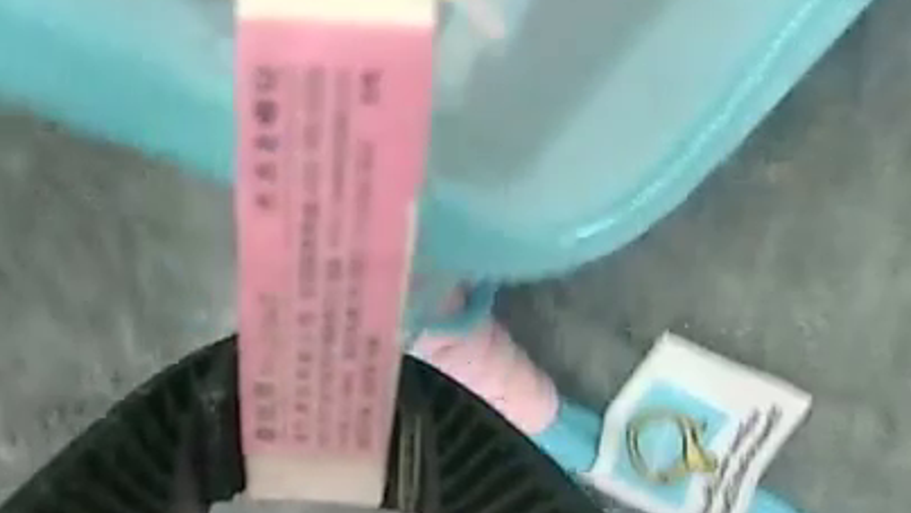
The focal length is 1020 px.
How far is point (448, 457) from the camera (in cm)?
10.8
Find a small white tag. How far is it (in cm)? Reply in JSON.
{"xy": [681, 432], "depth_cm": 16.7}
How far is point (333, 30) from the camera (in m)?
0.08
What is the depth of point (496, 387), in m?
0.16
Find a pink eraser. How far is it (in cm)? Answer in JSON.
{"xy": [335, 222], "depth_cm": 9.2}
